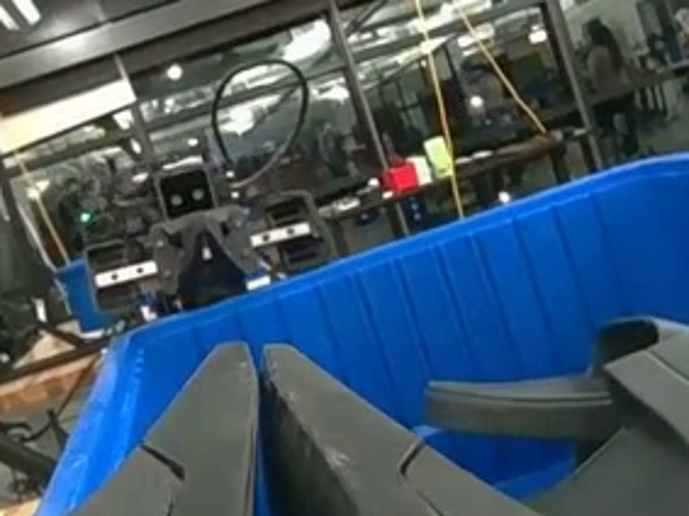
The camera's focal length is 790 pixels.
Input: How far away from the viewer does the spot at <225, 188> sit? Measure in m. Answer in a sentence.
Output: The camera is separated from the spot at <225, 188> by 0.647 m.
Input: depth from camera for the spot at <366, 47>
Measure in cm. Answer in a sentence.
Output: Seen from the camera, the spot at <366, 47> lies at a depth of 511.9 cm.
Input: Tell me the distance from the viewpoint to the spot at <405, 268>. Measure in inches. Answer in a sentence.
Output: Relative to the camera, the spot at <405, 268> sits at a depth of 24.1 in.
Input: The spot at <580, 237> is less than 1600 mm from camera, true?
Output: Yes
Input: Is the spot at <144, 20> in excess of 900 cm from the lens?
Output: No
